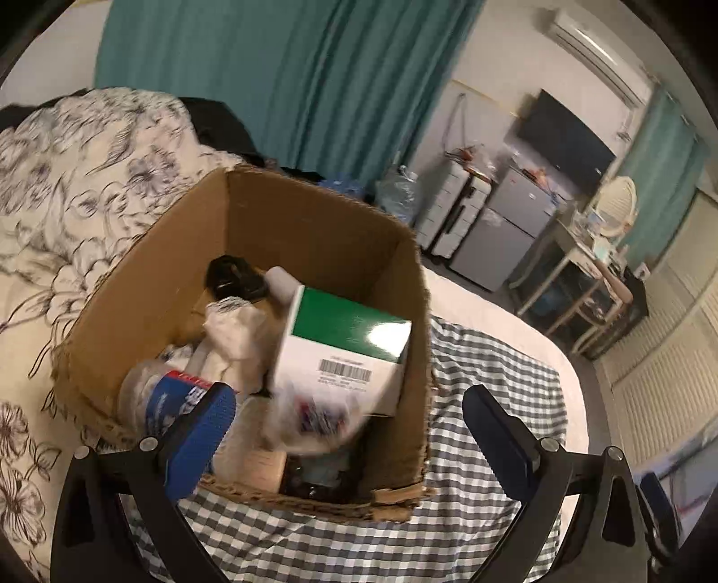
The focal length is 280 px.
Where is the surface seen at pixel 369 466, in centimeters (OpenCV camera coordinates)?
(1.6, 11.8, 18.0)

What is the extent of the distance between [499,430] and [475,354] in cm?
34.1

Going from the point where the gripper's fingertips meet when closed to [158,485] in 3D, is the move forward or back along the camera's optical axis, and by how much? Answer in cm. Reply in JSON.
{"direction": "back", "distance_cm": 8.4}

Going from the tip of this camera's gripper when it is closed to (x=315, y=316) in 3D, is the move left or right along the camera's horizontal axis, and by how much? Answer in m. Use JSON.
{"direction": "left", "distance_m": 0.021}

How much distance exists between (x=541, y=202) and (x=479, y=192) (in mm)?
400

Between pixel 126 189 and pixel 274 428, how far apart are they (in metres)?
0.30

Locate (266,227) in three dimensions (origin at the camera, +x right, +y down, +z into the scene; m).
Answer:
(-0.096, -0.095, 0.308)

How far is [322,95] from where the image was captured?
60.61 inches

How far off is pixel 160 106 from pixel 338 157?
5.814ft

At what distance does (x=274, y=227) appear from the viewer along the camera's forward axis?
307mm

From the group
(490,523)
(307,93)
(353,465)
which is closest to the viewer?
(353,465)

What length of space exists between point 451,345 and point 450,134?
1.70 m

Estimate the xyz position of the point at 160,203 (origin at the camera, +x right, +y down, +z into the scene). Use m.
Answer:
(-0.227, -0.126, 0.262)

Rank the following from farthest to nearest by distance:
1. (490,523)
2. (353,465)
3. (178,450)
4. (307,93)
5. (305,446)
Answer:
1. (307,93)
2. (490,523)
3. (353,465)
4. (305,446)
5. (178,450)

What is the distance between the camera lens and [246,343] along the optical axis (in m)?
0.20

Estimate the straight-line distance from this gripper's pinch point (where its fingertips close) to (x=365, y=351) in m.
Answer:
0.06

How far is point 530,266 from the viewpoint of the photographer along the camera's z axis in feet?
5.57

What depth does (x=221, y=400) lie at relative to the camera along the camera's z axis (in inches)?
3.60

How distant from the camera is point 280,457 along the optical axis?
0.17 meters

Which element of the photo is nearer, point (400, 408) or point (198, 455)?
point (198, 455)

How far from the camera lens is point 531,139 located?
122.9 centimetres

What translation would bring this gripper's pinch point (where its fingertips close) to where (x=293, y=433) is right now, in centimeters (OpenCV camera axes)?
(-3.4, 4.6, 3.1)

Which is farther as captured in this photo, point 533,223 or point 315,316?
point 533,223

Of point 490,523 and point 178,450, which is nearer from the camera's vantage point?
point 178,450

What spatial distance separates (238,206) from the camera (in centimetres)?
29.0

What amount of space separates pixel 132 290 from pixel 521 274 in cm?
224.2

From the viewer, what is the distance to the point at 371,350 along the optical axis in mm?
186
